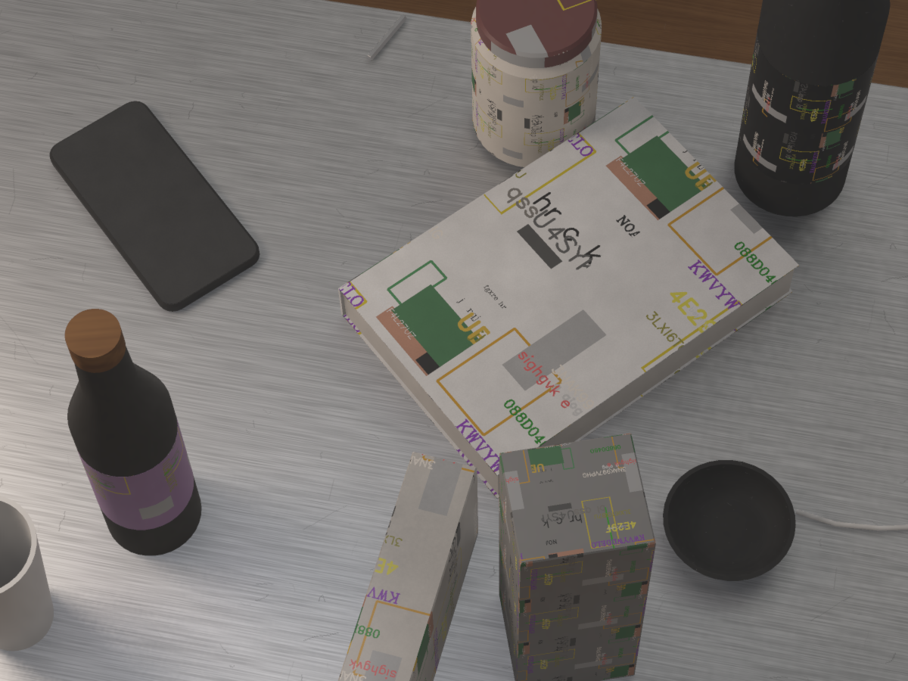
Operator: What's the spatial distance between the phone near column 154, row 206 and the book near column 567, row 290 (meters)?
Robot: 0.29
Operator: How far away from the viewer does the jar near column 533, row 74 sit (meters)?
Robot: 1.36
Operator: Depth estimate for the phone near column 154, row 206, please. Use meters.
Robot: 1.44
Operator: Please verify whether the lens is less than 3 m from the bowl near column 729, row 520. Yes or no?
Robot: yes
